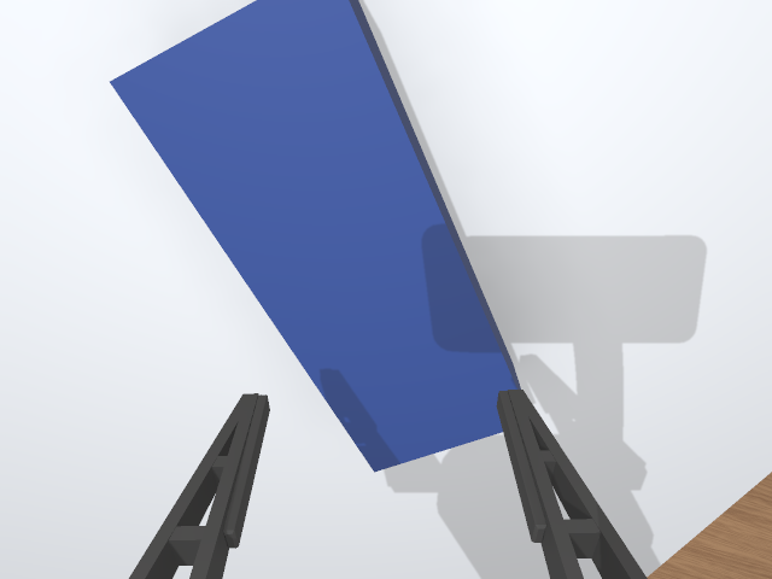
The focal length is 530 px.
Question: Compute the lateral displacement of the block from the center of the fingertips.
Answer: Something like 1.3 cm to the left.

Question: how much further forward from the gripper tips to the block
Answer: Roughly 3.9 cm.

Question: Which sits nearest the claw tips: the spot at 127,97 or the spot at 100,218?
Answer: Nearer: the spot at 127,97

